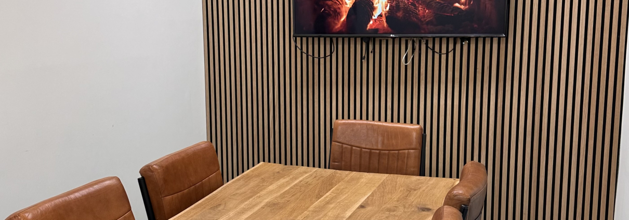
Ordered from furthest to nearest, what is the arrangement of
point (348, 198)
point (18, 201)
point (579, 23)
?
point (579, 23), point (18, 201), point (348, 198)

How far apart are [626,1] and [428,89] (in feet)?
4.40

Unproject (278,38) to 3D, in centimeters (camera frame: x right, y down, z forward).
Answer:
(-28, -56, 426)

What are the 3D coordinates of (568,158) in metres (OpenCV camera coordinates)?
(1.73, 0.33, 3.74)

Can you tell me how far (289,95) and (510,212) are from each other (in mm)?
1864

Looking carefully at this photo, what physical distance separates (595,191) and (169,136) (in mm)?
3073

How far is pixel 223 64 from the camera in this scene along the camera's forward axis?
4.46m

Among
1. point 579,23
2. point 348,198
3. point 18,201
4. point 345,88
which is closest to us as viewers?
point 348,198

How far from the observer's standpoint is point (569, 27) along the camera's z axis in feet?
11.6

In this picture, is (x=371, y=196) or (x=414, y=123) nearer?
(x=371, y=196)

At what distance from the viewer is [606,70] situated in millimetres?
3514

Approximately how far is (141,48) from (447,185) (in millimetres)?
2310

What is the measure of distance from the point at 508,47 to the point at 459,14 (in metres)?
0.40

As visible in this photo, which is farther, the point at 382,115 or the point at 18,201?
the point at 382,115

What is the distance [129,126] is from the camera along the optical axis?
373cm

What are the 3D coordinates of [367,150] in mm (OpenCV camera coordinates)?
(316, 240, 3285)

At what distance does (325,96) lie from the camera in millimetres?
4230

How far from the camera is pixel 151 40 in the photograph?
390 cm

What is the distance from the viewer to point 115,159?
3615 millimetres

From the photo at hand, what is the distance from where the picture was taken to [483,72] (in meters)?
3.79

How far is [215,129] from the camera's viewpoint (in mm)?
4641

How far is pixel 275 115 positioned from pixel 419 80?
1.20 metres

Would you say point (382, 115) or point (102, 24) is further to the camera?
point (382, 115)
